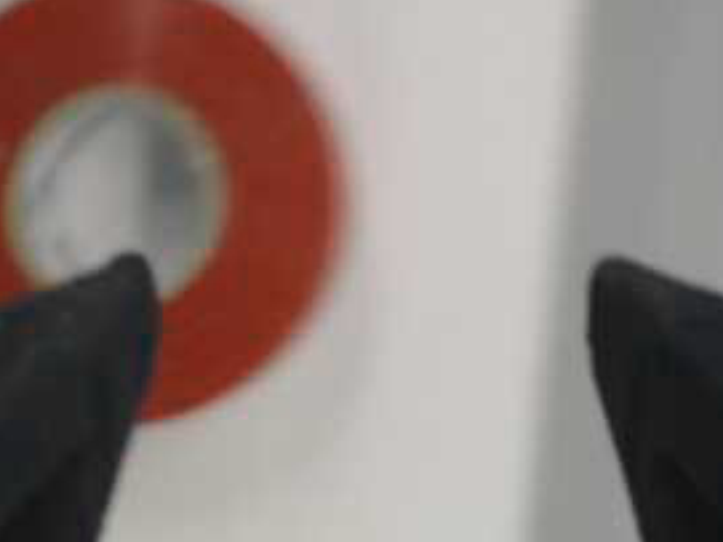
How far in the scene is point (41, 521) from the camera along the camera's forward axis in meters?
0.14

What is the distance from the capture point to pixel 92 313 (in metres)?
0.14

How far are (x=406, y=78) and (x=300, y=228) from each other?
0.04 metres

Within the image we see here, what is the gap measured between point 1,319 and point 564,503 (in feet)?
0.56

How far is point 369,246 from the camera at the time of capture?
11.71 inches

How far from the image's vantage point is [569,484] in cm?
29.3

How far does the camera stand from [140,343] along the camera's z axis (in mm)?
163

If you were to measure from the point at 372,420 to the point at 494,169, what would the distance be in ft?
0.16

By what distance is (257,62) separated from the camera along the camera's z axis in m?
0.28

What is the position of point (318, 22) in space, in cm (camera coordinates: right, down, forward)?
(-0.8, -4.4, 29.8)

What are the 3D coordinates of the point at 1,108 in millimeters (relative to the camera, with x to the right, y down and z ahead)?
(-60, -27, 282)

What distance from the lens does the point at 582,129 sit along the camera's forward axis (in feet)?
0.96

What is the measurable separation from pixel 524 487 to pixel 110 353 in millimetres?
156

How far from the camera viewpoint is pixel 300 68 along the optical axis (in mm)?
276

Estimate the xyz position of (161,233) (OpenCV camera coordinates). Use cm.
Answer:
(-3.5, -0.7, 29.8)

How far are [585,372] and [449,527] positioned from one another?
0.04m

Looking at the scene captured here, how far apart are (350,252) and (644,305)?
156mm

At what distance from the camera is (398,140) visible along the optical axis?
29.7cm
